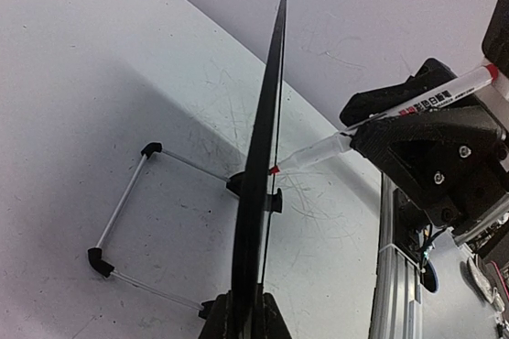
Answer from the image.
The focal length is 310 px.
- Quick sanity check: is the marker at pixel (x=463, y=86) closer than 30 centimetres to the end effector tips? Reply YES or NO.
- YES
